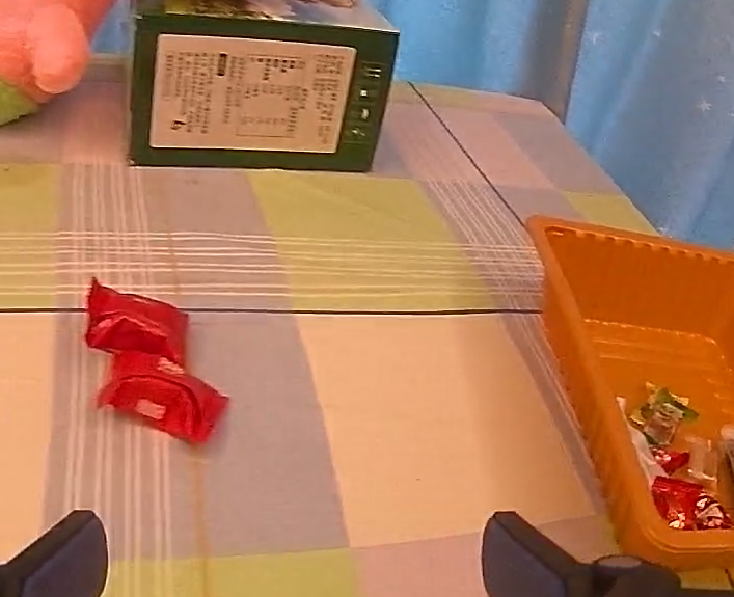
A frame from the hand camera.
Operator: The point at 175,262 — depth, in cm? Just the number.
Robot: 49.8
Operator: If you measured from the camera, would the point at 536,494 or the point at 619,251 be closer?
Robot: point at 536,494
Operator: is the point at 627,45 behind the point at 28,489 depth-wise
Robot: Yes.
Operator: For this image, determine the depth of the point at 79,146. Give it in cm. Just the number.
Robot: 58.8
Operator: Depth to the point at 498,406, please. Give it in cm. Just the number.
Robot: 46.4
